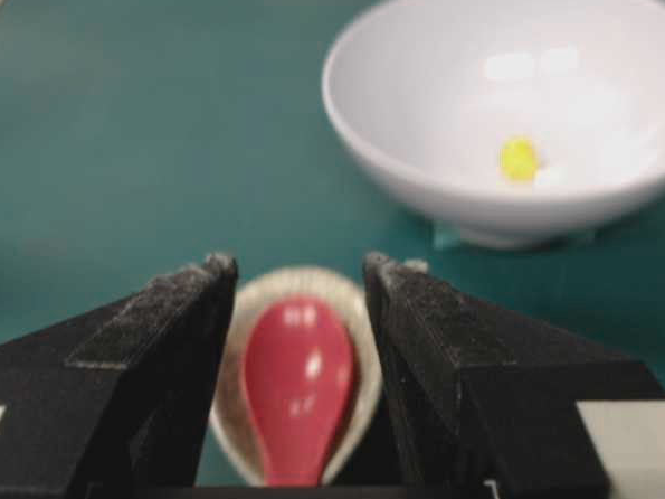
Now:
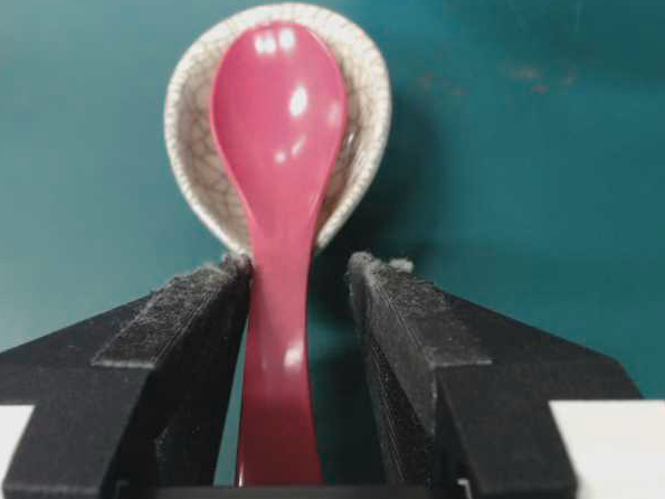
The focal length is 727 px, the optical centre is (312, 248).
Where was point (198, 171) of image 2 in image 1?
[229, 409]
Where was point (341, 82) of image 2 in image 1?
[349, 350]
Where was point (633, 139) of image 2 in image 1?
hidden
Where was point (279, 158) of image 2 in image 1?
[293, 407]
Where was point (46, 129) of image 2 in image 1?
hidden
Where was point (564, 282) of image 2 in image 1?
out of view
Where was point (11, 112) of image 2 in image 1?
hidden
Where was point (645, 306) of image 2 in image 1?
out of view
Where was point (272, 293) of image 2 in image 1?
out of view
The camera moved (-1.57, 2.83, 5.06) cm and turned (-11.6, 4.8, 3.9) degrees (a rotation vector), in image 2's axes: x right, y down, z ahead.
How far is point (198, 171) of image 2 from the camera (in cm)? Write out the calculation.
In image 1: (229, 409)
Lens distortion: small
With the camera's turn undone = (229, 409) rotated by (11.6, -4.8, -3.9) degrees = (175, 268)
Shift in y = 268 - 171 = 97 px
Pixels from centre = 268 - 248 = 20 px
Depth = (focal length * move down - pixels from centre * move ahead) / shift = (727 * 2.83 - 20 * 5.06) / 97 = (2057.41 - 101.2) / 97 = 1956.21 / 97 = 20.2 cm
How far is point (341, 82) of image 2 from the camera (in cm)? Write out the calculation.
In image 1: (349, 350)
Lens distortion: small
With the camera's turn undone = (349, 350) rotated by (11.6, -4.8, -3.9) degrees = (290, 201)
Shift in y = 201 - 82 = 119 px
Pixels from centre = 201 - 248 = -47 px
Depth = (focal length * move down - pixels from centre * move ahead) / shift = (727 * 2.83 - (-47) * 5.06) / 119 = (2057.41 - (-237.82)) / 119 = 2295.23 / 119 = 19.3 cm
